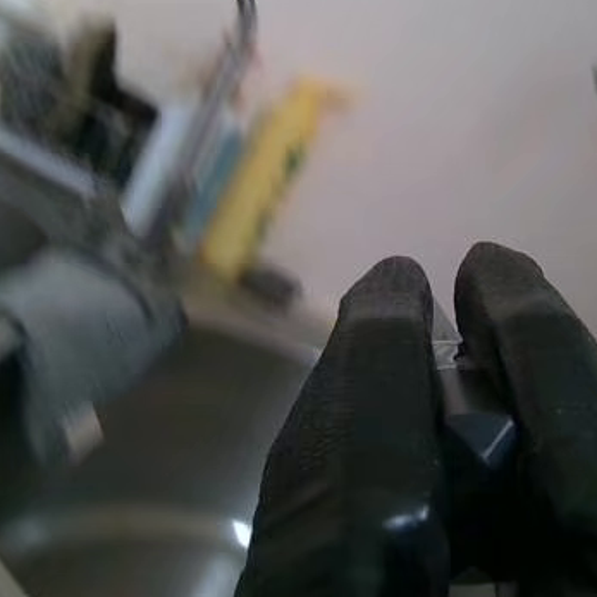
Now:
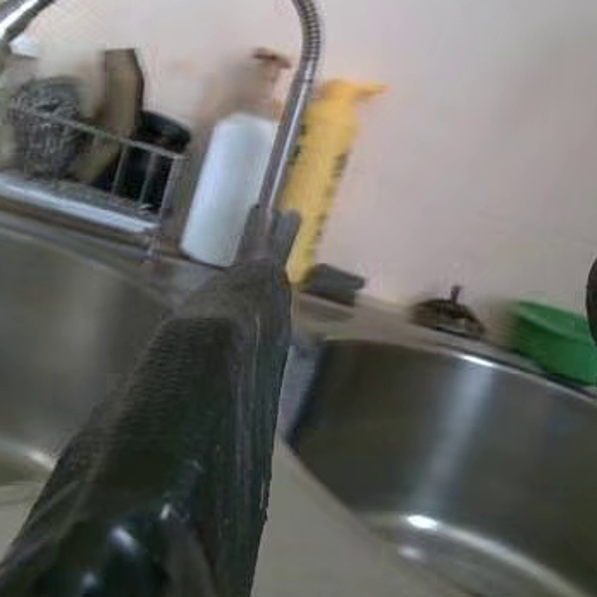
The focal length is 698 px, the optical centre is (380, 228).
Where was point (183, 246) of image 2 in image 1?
[126, 213]
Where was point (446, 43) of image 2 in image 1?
[427, 61]
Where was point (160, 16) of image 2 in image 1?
[156, 2]
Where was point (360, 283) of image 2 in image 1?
[293, 287]
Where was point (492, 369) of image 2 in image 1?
hidden
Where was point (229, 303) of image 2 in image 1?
on the gripper
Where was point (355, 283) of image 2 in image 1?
[286, 286]
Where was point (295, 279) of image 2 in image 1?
[221, 267]
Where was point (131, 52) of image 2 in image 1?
[110, 24]
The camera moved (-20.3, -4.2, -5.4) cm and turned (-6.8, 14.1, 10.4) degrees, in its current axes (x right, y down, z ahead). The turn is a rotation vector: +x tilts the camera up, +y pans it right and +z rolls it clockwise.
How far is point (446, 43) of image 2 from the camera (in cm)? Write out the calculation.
Same point in image 1: (427, 61)
Lens distortion: small
With the camera's turn undone = (427, 61) rotated by (6.8, -14.1, -10.4) degrees = (212, -24)
Shift in x = 212 - 446 = -234 px
Pixels from centre = 212 - 380 = -168 px
Depth = (focal length * move right - pixels from centre * move ahead) / shift = (698 * (-20.3) - (-168) * (-5.4)) / (-234) = (-14169.4 - 907.2) / (-234) = -15076.6 / (-234) = 64.4 cm
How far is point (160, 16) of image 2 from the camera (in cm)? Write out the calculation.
Same point in image 1: (156, 2)
Lens distortion: small
With the camera's turn undone = (156, 2) rotated by (6.8, -14.1, -10.4) degrees = (-126, -60)
Shift in x = -126 - 160 = -286 px
Pixels from centre = -126 - 380 = -506 px
Depth = (focal length * move right - pixels from centre * move ahead) / shift = (698 * (-20.3) - (-506) * (-5.4)) / (-286) = (-14169.4 - 2732.4) / (-286) = -16901.8 / (-286) = 59.1 cm
